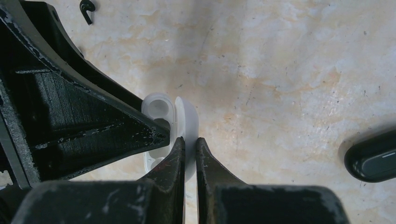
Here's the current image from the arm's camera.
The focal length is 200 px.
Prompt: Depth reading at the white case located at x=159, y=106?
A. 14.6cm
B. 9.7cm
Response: A

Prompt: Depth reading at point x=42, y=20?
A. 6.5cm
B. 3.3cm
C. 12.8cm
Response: C

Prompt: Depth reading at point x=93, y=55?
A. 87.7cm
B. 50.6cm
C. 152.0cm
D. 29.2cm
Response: D

